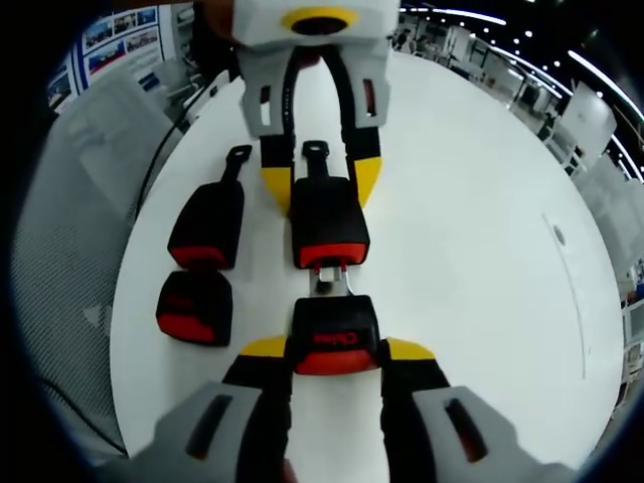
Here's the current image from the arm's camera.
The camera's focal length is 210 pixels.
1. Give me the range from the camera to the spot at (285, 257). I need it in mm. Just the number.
156
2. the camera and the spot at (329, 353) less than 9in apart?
yes
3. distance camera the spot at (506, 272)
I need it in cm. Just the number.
16.2
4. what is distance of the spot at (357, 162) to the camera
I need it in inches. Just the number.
5.5
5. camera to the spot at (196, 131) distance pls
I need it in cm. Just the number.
24.9
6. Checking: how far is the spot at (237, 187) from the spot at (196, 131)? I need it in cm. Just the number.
20.5
